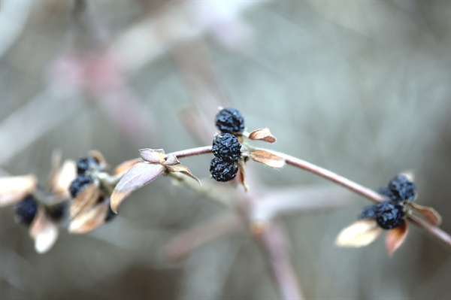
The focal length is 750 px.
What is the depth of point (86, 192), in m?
0.16
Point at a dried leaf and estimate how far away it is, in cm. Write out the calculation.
Location: (134, 181)
Edges: (111, 200), (161, 165)
Span in pixels = sqrt((161 - 111)**2 + (200 - 165)**2) = 61 px
Actual span ~ 1.1 cm
Depth = focal length * actual span / span in pixels = 750 * 1.1 / 61 = 13.5 cm
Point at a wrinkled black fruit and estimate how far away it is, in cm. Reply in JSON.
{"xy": [388, 214], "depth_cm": 15.4}
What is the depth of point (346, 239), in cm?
15.9
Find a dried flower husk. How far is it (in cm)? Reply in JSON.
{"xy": [358, 234], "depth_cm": 16.0}
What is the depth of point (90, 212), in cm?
16.1
